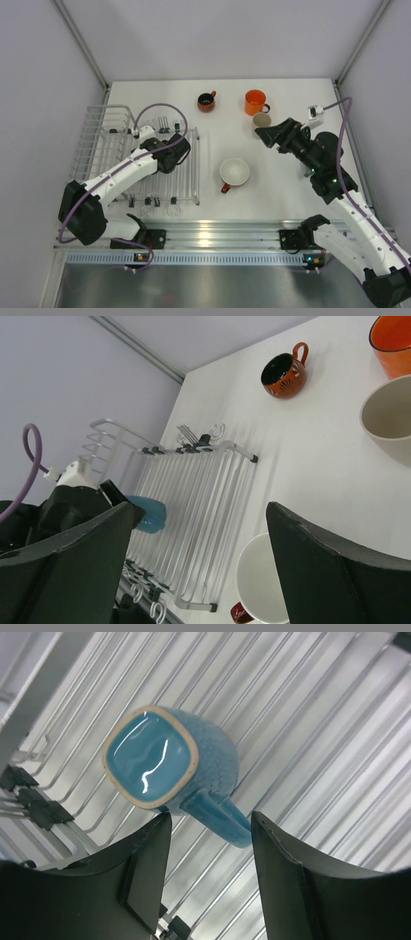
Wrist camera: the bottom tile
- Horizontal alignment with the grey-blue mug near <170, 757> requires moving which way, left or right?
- left
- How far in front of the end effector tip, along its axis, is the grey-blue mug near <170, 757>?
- 1.3 cm
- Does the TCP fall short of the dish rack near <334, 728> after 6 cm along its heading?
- yes
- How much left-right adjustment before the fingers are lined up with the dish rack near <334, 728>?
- right by 12.2 cm
